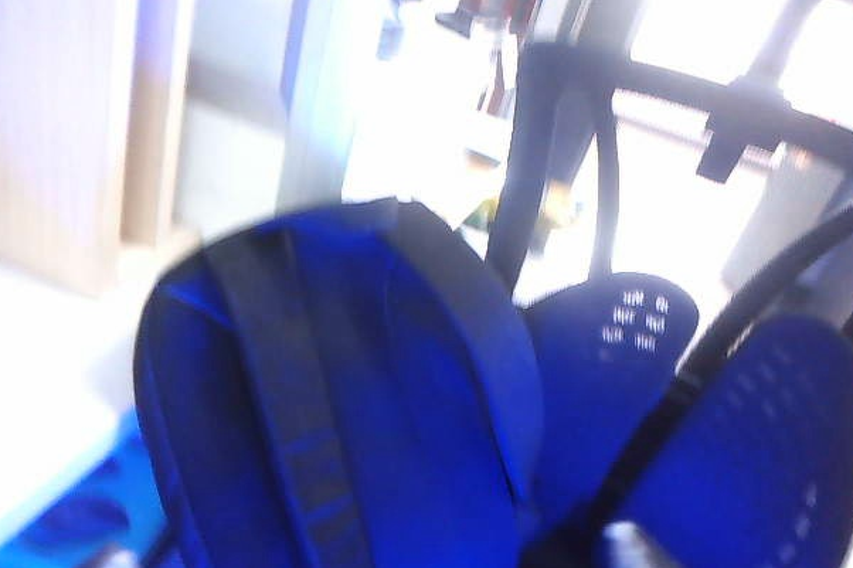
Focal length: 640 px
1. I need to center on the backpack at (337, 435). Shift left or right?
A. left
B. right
A
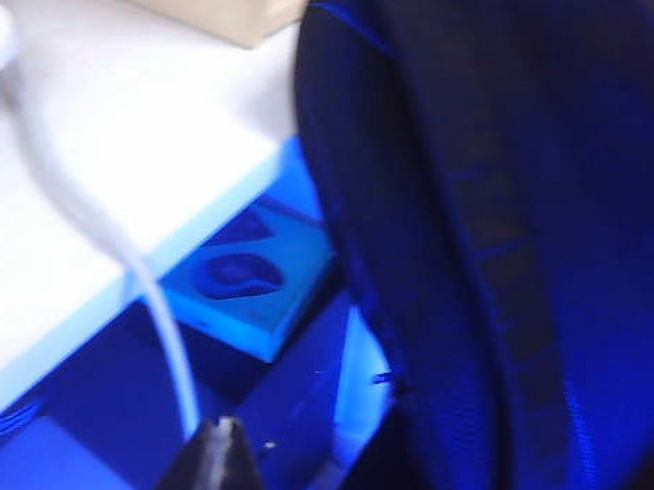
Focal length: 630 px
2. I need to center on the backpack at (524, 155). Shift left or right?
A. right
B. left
A
